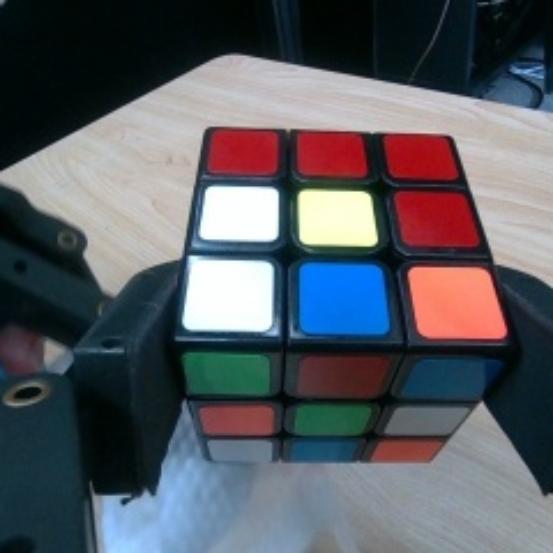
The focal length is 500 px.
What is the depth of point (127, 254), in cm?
33.8
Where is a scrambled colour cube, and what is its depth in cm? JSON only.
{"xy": [339, 300], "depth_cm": 7.6}
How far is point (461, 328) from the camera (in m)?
0.075
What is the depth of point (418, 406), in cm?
8.8
